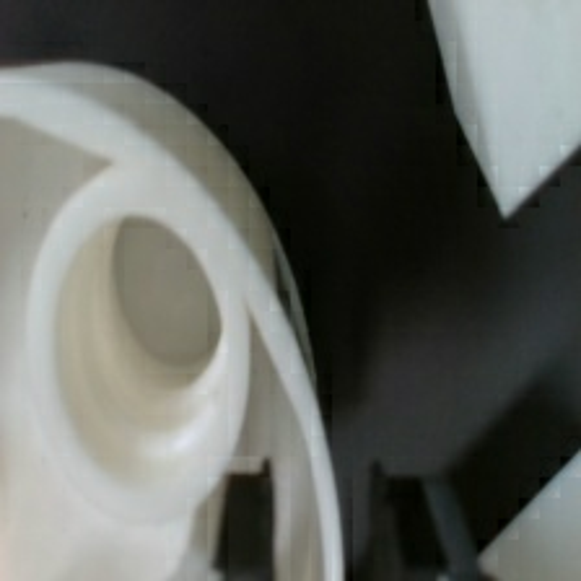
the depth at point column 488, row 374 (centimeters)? 10.1 cm
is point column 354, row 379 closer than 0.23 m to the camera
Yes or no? yes
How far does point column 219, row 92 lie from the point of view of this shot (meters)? 0.085 m
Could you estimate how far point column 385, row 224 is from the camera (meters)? 0.092 m
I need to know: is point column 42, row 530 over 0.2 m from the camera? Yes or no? no
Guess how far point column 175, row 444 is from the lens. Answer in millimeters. 84 mm
